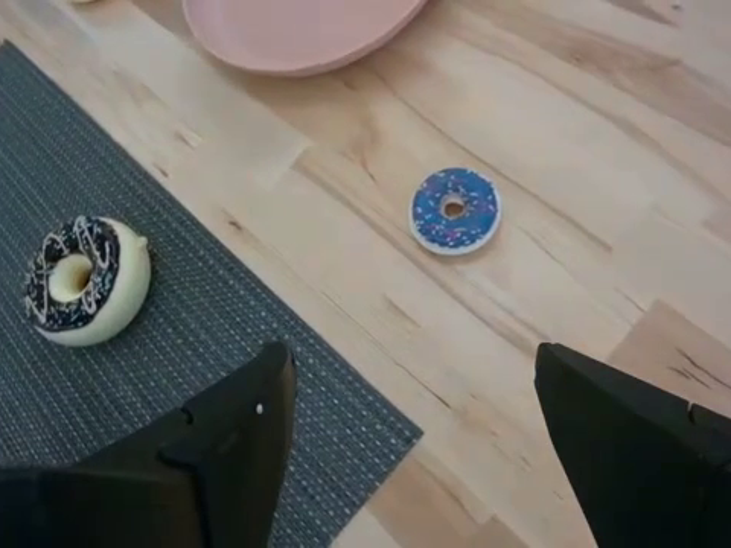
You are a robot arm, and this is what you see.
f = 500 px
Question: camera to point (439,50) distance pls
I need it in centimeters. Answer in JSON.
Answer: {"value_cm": 31.1}

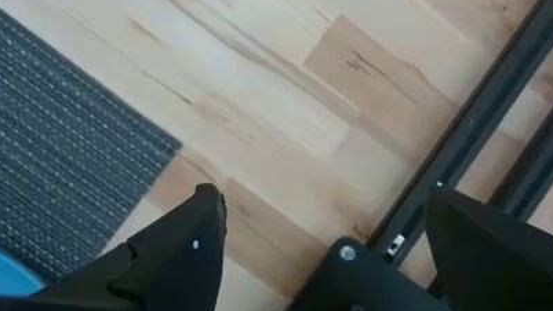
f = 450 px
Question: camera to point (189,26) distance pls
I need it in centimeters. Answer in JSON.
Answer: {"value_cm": 28.6}

